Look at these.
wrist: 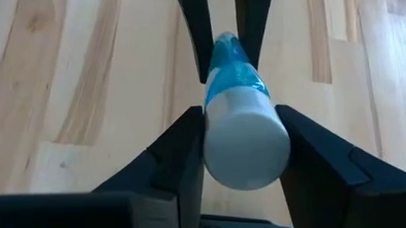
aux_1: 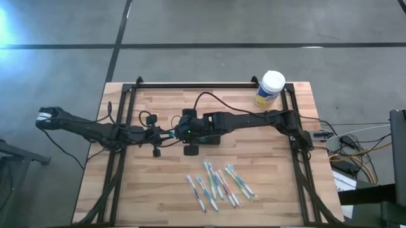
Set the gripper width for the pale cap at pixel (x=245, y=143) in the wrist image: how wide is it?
2cm.
